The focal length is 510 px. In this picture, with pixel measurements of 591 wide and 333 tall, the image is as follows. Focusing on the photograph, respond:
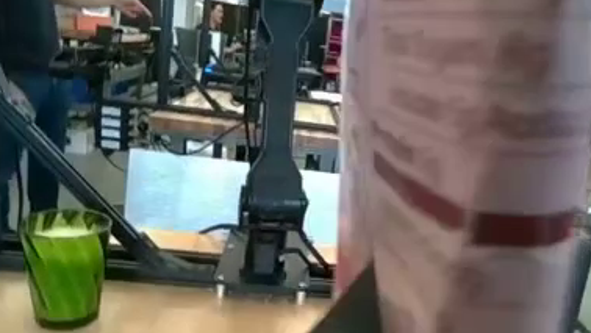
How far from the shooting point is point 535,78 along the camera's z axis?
0.162 feet

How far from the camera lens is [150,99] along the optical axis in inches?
83.63

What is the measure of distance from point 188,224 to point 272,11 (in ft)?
4.28

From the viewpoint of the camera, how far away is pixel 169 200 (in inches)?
73.07

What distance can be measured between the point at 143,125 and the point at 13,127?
1448mm

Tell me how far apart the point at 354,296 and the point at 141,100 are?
2.12m

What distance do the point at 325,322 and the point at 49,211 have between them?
1.961ft

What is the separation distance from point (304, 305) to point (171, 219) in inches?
50.23

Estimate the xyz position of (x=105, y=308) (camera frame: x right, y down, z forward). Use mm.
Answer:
(-223, 169, 615)

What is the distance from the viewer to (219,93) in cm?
235.4

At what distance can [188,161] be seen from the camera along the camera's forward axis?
6.024 feet

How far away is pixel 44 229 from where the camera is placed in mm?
582

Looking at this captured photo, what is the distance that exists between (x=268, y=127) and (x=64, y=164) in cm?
25.4

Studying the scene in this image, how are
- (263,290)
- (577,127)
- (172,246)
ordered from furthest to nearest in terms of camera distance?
1. (172,246)
2. (263,290)
3. (577,127)

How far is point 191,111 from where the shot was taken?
6.712ft

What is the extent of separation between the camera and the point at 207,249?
2.533ft

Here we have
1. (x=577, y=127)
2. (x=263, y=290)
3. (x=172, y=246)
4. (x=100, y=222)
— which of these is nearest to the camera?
(x=577, y=127)

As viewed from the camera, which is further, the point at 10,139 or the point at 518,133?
the point at 10,139

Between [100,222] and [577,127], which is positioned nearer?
[577,127]

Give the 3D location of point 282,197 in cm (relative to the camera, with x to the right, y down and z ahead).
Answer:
(-1.5, 4.1, 66.3)

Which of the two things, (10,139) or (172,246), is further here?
(172,246)

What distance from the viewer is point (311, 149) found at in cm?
192.2

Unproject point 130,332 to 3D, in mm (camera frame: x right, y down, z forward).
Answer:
(-181, 184, 572)
